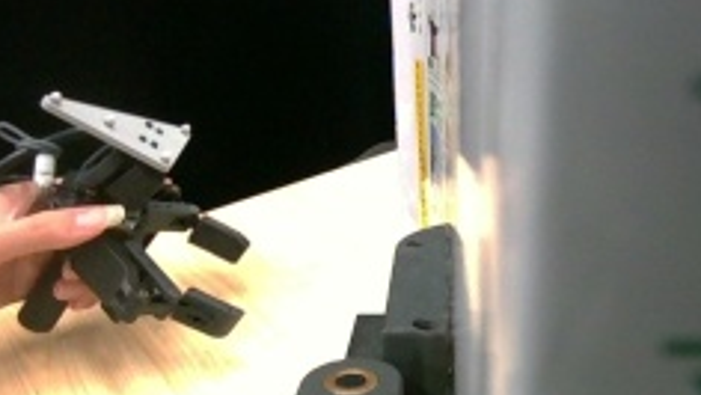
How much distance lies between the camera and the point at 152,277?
402 mm

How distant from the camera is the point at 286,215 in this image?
0.619m

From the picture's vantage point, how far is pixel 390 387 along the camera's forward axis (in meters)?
0.079

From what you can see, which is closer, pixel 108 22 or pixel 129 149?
pixel 129 149

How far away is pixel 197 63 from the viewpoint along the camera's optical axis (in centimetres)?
154.4

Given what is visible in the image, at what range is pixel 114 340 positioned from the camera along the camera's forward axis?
1.556 feet

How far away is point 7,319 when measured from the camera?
1.680ft

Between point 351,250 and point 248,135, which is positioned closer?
point 351,250

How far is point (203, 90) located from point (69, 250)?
1217mm

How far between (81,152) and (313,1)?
1.288m

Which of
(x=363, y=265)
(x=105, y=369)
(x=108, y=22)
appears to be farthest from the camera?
(x=108, y=22)

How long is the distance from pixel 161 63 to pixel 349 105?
520mm

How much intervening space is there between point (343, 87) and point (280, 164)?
0.268 meters

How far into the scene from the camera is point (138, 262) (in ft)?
1.326

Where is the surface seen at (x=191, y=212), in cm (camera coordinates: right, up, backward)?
(-11.1, -1.2, -48.7)

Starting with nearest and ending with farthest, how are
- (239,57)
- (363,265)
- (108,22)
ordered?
(363,265) → (108,22) → (239,57)

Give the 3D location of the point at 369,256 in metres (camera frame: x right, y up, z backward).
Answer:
(0.018, -0.049, -0.536)

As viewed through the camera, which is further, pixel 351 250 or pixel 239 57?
pixel 239 57

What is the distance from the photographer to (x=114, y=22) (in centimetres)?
141.4

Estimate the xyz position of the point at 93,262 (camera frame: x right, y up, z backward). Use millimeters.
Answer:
(-147, -39, -401)

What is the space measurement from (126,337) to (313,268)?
14.4cm

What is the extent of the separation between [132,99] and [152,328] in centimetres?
111.2

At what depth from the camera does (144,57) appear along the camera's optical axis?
147.7cm
